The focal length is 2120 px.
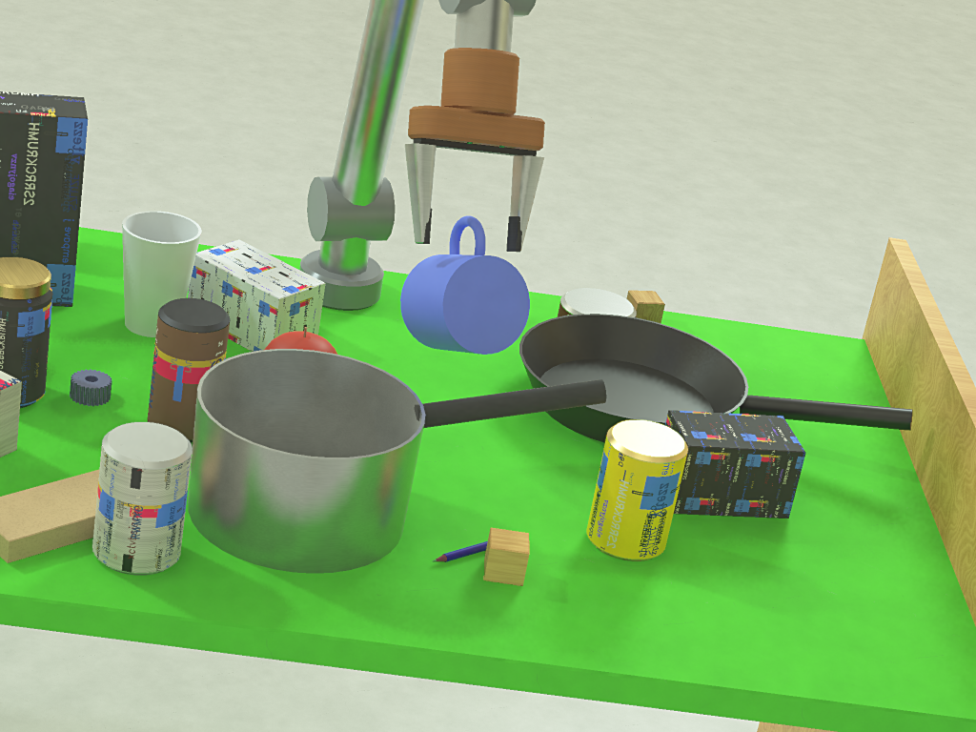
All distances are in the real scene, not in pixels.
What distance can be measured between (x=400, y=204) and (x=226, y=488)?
8.658 ft

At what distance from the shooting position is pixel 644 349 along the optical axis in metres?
2.283

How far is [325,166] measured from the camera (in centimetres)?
452.3

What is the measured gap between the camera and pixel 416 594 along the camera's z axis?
181.4 centimetres

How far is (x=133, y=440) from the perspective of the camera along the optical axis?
174.9 centimetres

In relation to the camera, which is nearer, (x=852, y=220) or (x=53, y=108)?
(x=53, y=108)

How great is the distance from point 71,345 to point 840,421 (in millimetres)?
775

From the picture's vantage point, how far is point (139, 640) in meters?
1.735

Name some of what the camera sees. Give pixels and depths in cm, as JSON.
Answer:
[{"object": "cup", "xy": [155, 265], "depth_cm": 211.6}, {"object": "box", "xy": [737, 464], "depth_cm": 199.7}]

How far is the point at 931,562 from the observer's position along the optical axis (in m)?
2.007

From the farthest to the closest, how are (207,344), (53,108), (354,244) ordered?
(354,244), (53,108), (207,344)

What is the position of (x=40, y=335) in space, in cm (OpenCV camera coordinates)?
(-41.4, -2.9, 196.1)

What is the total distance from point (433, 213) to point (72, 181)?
7.474ft

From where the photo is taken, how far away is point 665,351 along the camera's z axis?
2.278 m

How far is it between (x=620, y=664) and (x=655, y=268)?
2.598 metres

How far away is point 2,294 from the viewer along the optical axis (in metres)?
1.928

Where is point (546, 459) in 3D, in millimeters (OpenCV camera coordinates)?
(57, 92, 2066)
